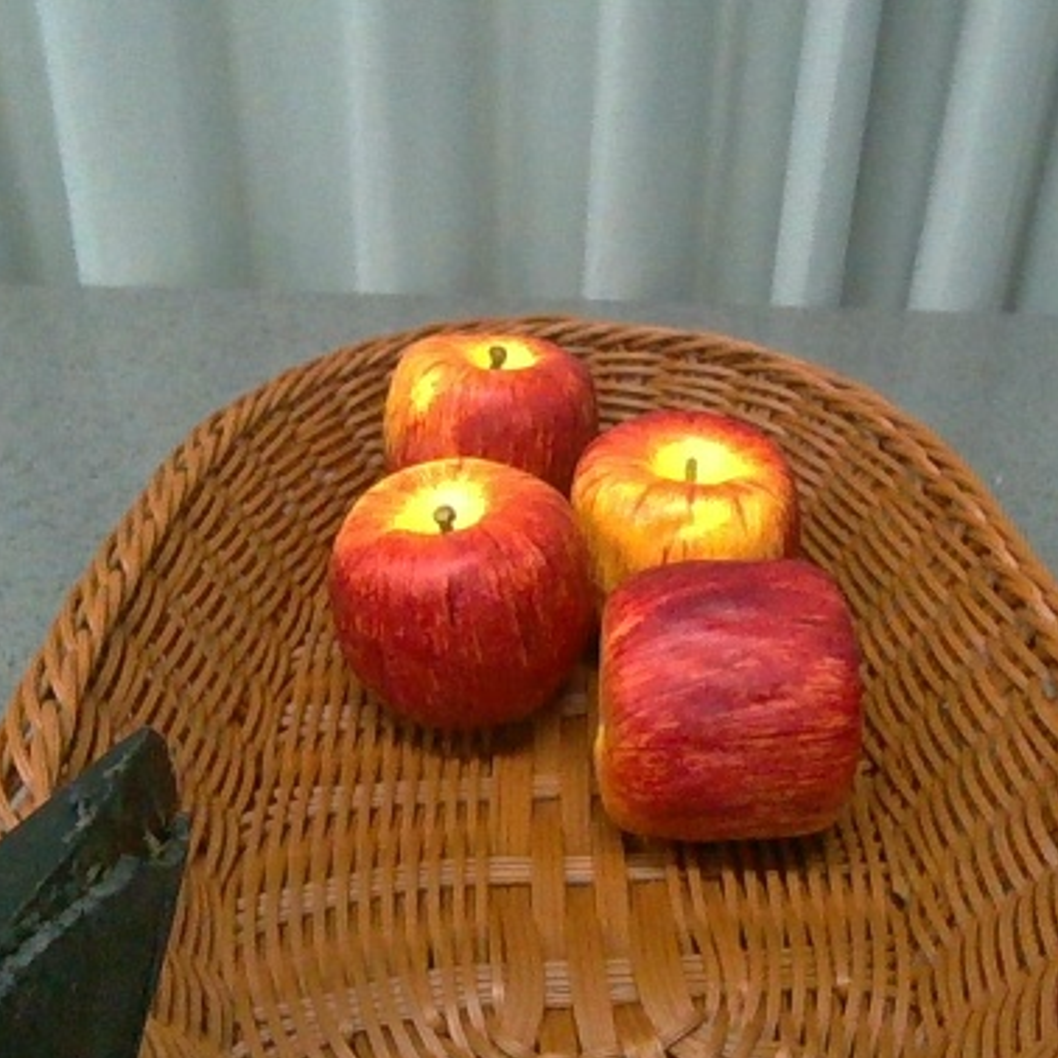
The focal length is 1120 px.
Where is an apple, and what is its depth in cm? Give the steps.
Pixel: (457, 591)
Edge pixels: (442, 460), (480, 726)
Size in pixels = √((480 - 442)² + (726 - 460)²) = 269 px
Physical size ≈ 7.2 cm
Distance = focal length × physical size / size in pixels = 1120 × 7.2 / 269 = 30.0 cm
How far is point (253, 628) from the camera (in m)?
0.329
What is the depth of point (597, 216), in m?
0.638
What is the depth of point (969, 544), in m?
0.305
